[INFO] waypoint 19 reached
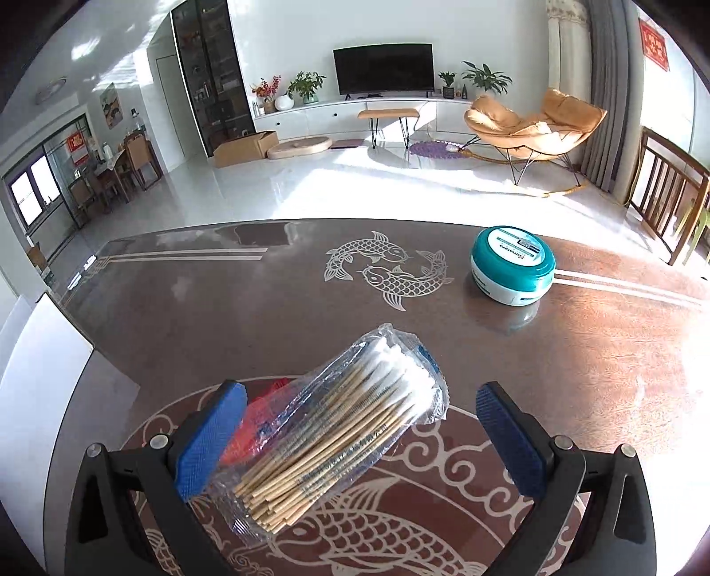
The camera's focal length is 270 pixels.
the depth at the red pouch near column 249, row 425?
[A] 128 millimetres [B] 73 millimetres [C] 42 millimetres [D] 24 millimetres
[A]
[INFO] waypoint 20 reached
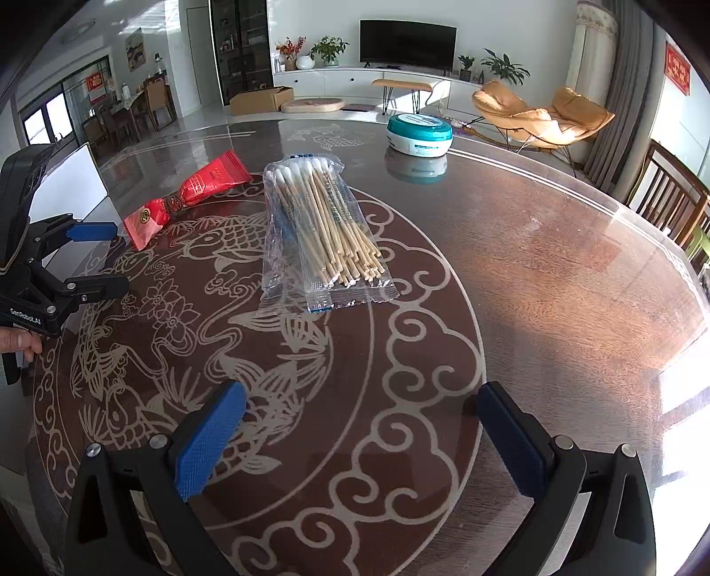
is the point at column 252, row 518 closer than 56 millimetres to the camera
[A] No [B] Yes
[A]
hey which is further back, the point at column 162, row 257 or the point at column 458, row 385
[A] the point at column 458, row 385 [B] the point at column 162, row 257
[B]
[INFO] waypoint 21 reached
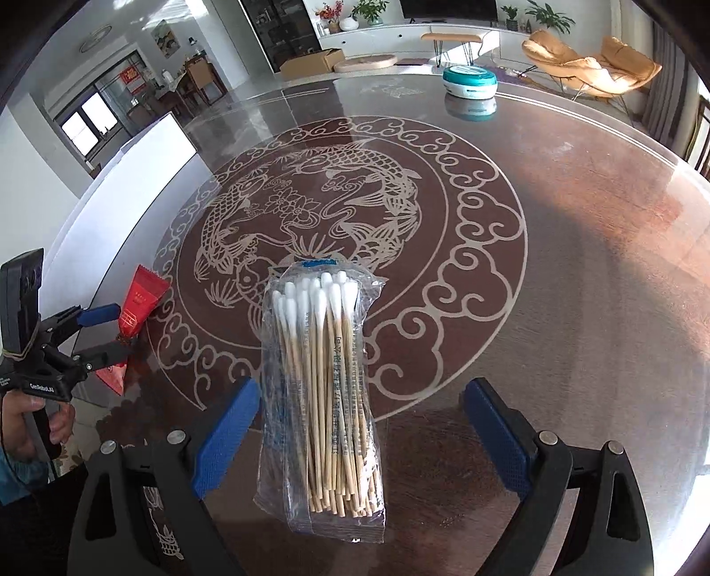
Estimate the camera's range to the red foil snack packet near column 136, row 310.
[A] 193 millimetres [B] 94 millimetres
[A]
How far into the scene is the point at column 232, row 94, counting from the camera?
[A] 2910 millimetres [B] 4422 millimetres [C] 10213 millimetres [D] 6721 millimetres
[A]
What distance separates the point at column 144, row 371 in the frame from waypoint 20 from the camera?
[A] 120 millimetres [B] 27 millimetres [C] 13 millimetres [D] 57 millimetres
[A]
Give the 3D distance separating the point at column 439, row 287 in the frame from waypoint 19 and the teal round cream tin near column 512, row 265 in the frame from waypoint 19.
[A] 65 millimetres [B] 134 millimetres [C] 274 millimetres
[A]
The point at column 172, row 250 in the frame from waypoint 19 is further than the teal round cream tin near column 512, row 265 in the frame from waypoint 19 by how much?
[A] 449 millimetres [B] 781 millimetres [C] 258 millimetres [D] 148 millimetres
[D]
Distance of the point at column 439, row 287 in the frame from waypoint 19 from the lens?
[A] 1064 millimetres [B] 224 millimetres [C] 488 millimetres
[B]
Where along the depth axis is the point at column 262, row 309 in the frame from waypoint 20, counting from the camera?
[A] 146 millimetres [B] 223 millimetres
[A]
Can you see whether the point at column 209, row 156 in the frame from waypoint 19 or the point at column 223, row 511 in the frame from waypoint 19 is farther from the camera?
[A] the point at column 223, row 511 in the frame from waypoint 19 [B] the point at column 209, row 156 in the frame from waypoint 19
[B]
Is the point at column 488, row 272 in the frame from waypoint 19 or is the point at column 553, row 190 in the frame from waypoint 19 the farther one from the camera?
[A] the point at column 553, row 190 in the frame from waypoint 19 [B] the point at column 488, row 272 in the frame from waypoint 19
[A]
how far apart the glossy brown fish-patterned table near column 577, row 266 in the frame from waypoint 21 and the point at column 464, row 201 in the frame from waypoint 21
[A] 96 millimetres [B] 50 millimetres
[A]
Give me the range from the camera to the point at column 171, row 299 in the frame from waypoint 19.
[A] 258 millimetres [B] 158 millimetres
[A]
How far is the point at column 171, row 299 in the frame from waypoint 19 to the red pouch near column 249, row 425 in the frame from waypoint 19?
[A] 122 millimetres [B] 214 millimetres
[B]
